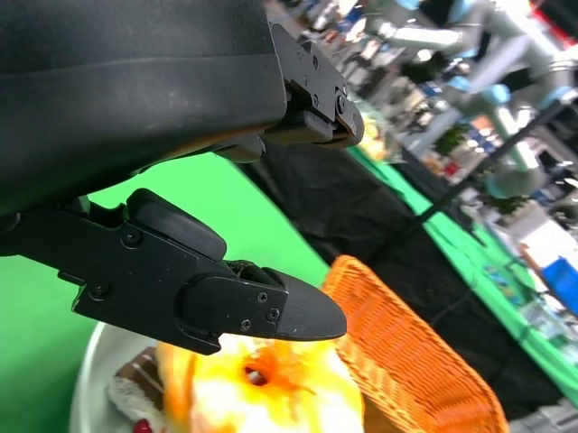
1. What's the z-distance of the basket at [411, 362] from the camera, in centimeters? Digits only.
48.3
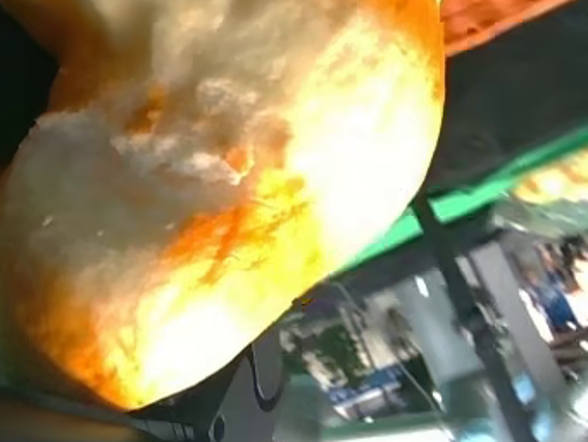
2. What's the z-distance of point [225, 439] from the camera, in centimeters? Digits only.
10.1
